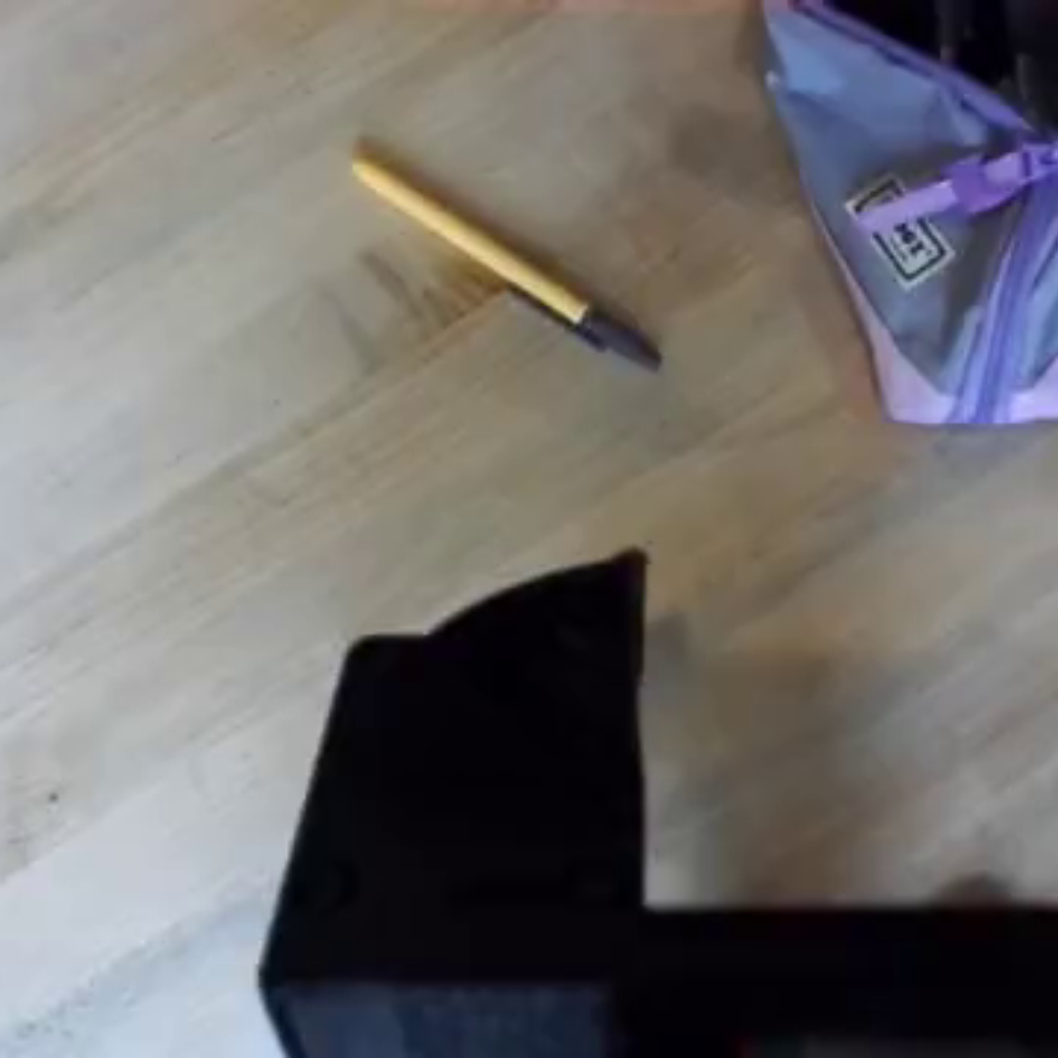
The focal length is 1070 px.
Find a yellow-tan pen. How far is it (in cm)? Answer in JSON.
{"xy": [551, 295], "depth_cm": 40.7}
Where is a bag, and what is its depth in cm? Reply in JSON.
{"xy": [983, 201], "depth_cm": 35.0}
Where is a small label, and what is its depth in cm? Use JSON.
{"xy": [915, 251], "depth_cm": 36.7}
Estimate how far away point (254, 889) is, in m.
0.385
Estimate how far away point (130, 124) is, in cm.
43.8
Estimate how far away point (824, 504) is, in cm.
40.0
